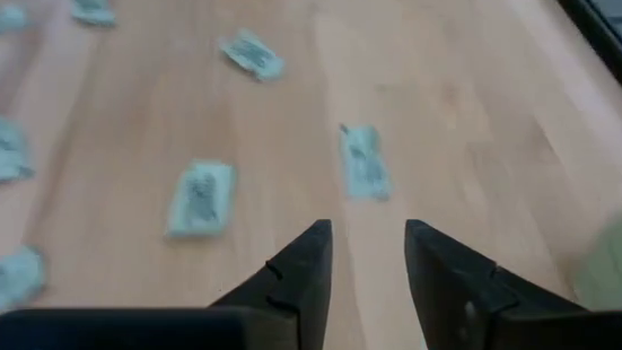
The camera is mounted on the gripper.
The camera is separated from the point at (423, 139) by 29.1 centimeters.
Measured point to point, the point at (396, 67) and the point at (450, 115) are 7.0 centimeters apart.
The camera sees the point at (450, 115) at a depth of 30.7 centimeters.
The point at (154, 291) is at a depth of 21.8 centimeters.
Of the point at (396, 67) and the point at (177, 210), the one with the larger depth is the point at (396, 67).
